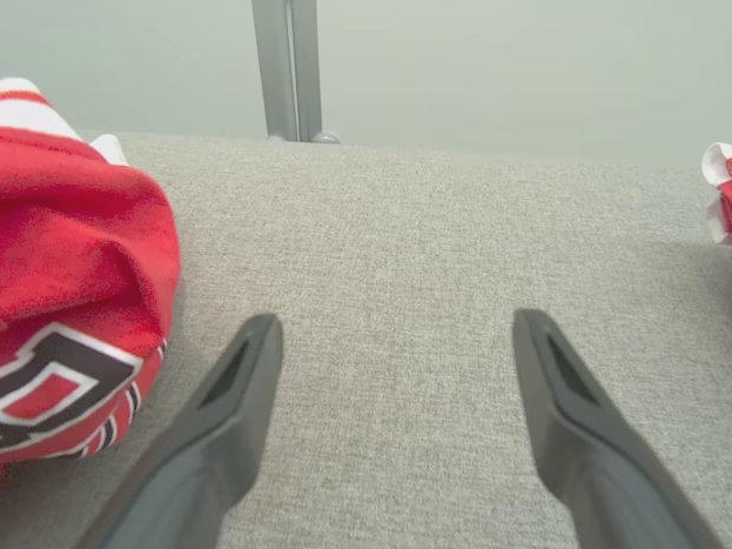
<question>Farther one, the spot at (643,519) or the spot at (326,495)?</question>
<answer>In this photo, of the spot at (643,519) and the spot at (326,495), the more distant one is the spot at (326,495).</answer>
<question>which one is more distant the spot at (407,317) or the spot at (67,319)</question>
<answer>From the camera's viewpoint, the farther of the spot at (407,317) and the spot at (67,319) is the spot at (407,317).</answer>
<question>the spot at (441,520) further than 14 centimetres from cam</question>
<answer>Yes.</answer>
